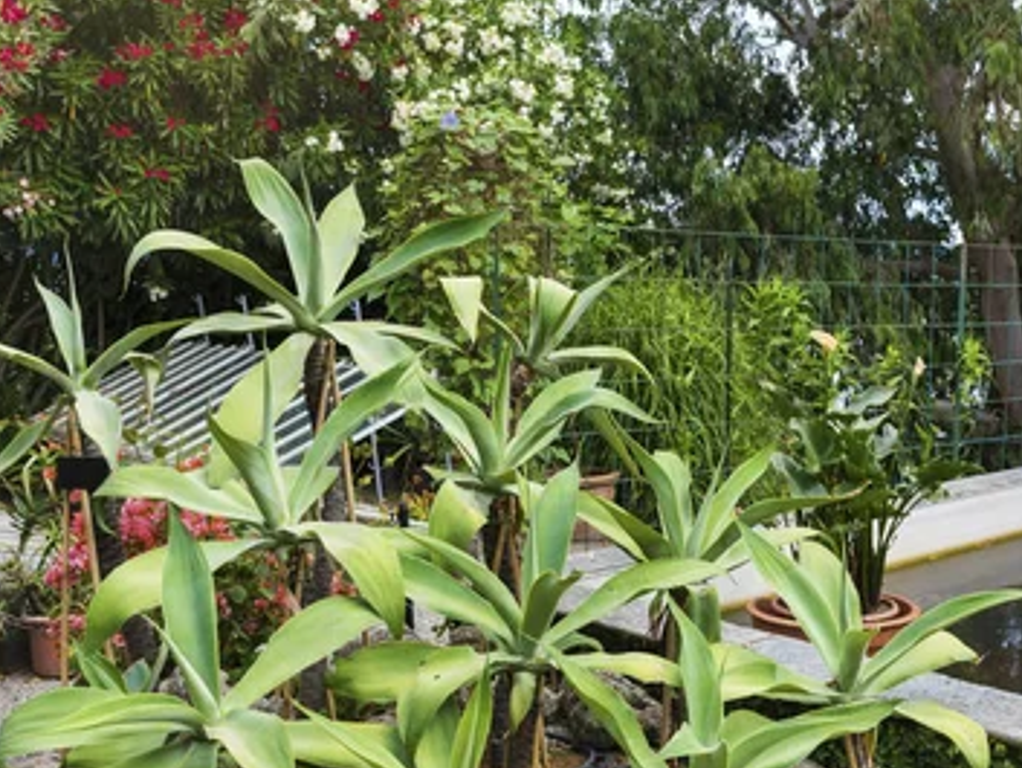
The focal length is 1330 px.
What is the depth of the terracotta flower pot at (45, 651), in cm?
416.4
